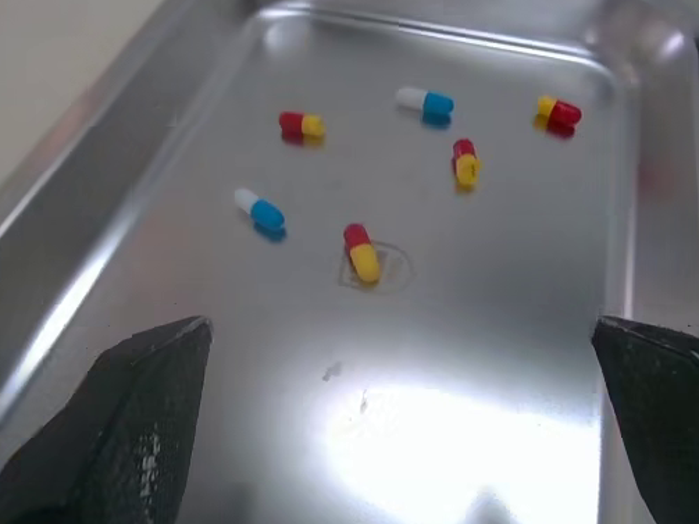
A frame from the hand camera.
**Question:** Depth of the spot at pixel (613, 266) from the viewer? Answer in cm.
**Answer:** 17.5 centimeters

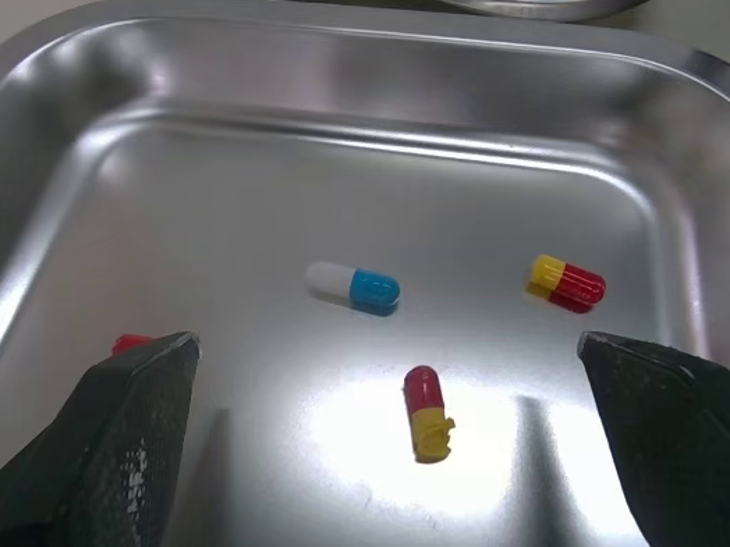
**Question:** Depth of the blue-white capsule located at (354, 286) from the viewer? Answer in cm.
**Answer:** 13.1 centimeters

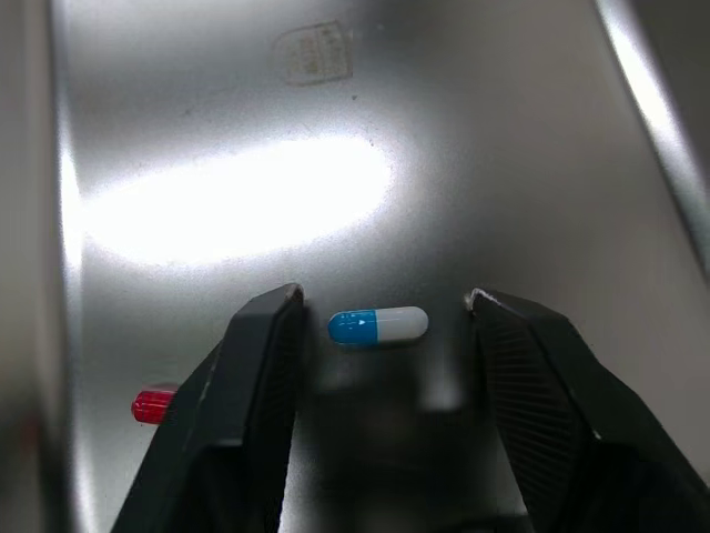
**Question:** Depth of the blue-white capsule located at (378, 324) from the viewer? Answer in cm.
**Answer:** 10.0 centimeters

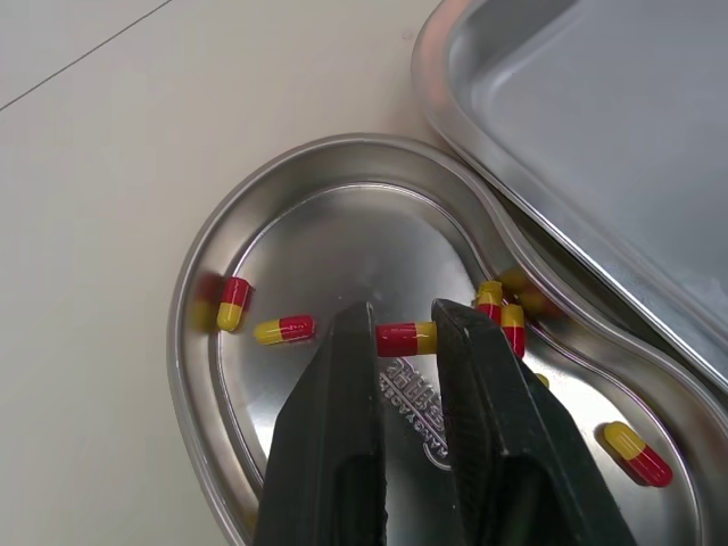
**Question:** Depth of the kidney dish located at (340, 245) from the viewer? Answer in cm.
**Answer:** 16.4 centimeters

